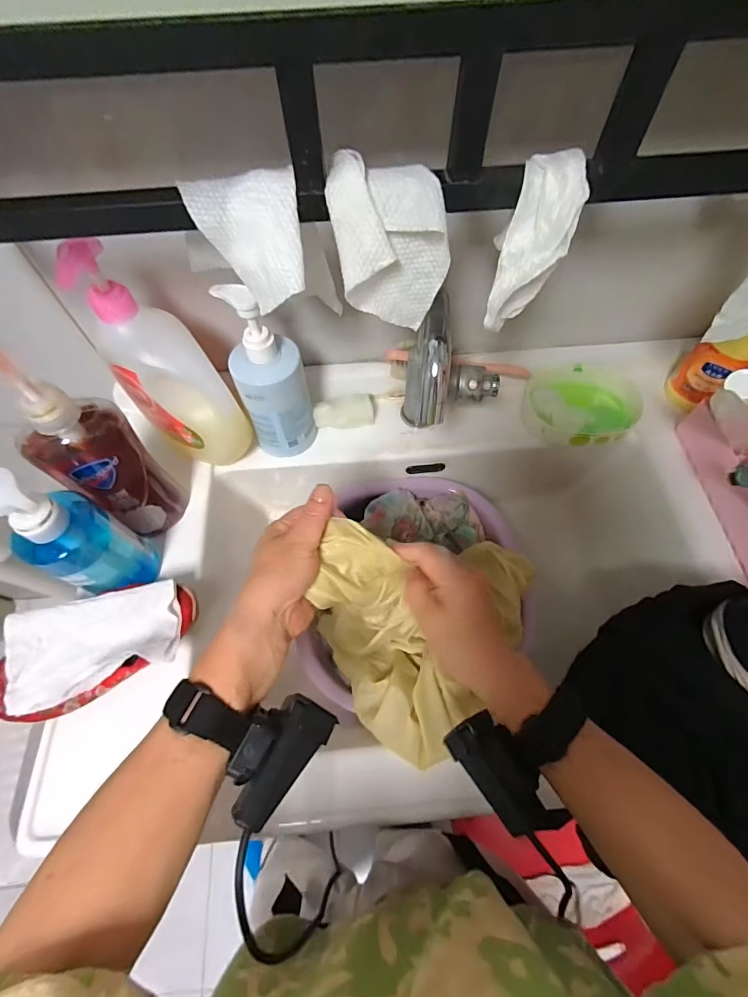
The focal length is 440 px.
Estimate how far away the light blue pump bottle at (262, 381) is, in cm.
47.3
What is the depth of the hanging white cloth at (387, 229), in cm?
31.3
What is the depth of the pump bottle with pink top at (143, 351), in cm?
44.5
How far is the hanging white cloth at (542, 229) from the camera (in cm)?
30.6
